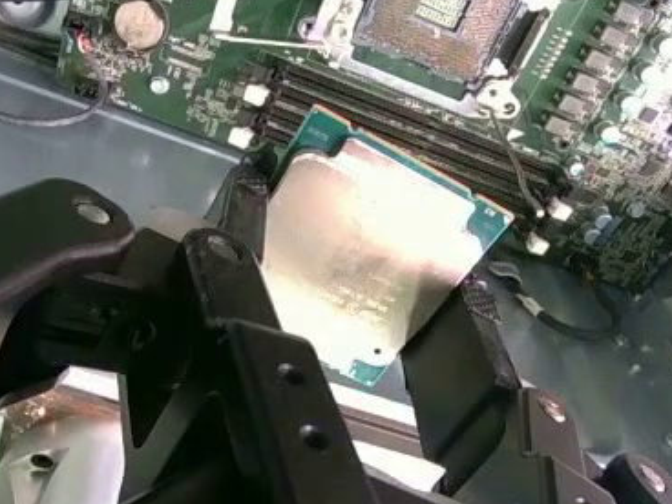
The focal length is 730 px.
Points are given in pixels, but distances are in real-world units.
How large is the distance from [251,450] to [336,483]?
0.010 metres

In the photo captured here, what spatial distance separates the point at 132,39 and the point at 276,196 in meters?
0.192

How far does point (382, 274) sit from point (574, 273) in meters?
0.240

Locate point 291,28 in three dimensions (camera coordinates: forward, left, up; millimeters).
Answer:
(306, 19, 93)

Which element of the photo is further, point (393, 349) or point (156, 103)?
point (156, 103)

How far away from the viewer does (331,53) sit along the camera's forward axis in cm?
30.9

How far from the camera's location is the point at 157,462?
0.097 m

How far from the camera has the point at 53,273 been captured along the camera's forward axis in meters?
0.093

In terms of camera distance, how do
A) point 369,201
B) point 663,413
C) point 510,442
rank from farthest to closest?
point 663,413 → point 369,201 → point 510,442

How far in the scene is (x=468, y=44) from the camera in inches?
12.11

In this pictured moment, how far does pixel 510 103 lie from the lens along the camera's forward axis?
32.3cm

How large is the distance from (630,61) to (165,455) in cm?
28.5

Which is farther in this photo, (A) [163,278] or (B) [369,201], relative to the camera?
(B) [369,201]

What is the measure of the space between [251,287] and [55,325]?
0.029 metres

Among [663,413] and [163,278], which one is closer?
[163,278]

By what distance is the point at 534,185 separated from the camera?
1.114ft

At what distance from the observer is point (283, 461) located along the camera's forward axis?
0.074 meters

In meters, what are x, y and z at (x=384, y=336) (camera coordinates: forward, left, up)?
(0.160, -0.011, -0.019)

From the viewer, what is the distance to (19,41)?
1.047ft

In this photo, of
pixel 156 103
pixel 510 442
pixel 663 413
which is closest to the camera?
pixel 510 442

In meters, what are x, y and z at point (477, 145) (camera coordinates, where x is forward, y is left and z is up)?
(0.332, -0.063, 0.048)

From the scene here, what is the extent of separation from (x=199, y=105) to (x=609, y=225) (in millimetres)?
201

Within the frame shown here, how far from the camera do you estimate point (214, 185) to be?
307 millimetres
